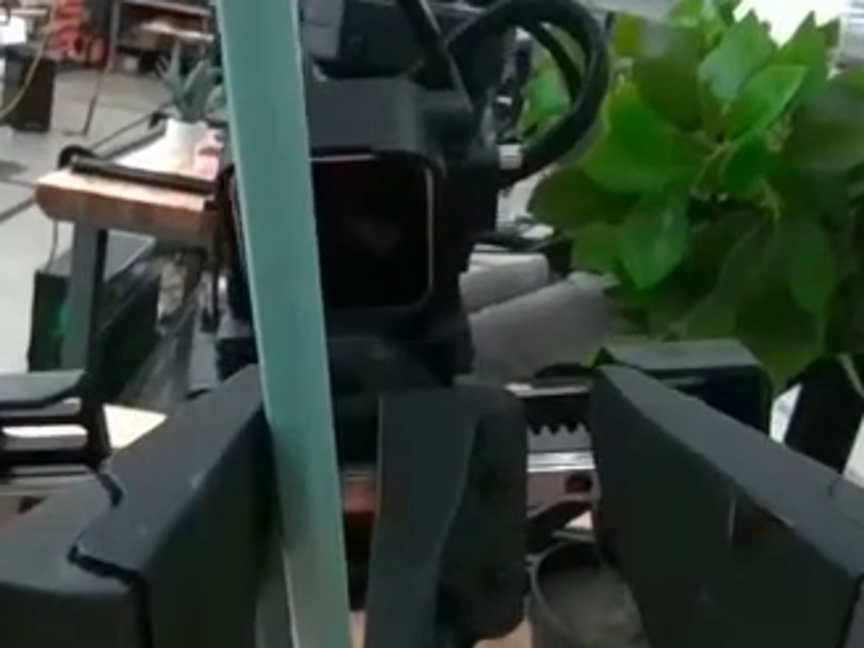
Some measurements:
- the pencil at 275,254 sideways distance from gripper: Left: 2 cm
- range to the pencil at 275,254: 9 cm
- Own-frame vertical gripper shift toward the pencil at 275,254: Up
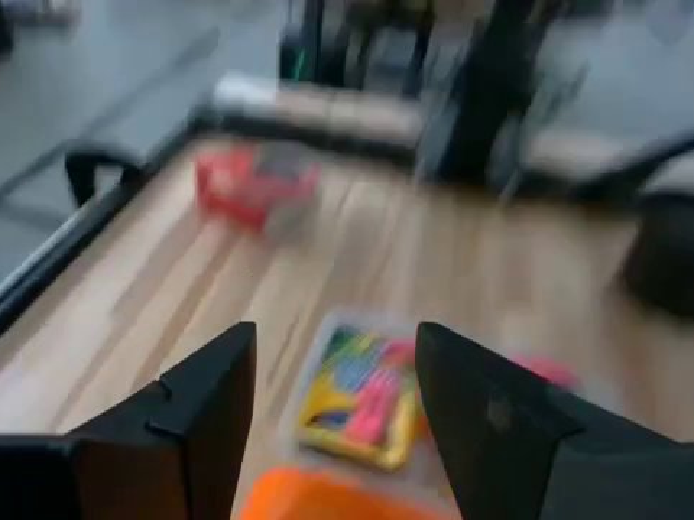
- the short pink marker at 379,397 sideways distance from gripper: Right: 5 cm
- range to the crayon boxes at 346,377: 38 cm
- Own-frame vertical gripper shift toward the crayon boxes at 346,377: Down
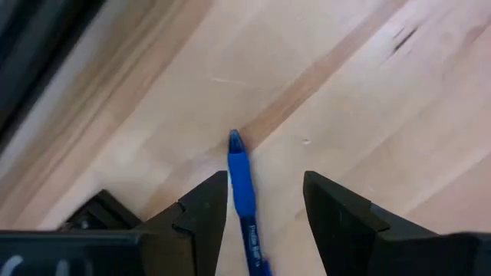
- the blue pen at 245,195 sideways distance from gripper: Left: 1 cm
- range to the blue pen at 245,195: 12 cm
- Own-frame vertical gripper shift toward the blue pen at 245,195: Down
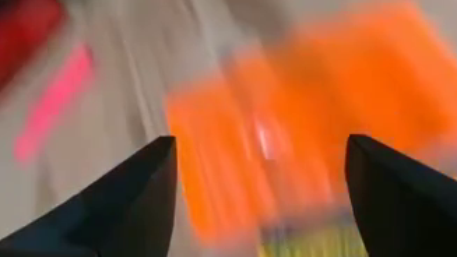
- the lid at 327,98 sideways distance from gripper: Right: 7 cm
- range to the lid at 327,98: 37 cm
